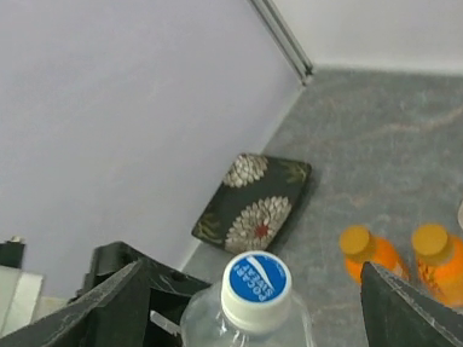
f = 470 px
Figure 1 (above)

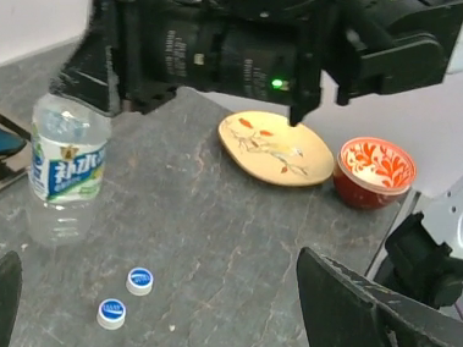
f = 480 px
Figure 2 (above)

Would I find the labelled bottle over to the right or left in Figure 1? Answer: right
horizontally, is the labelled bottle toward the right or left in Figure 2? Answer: left
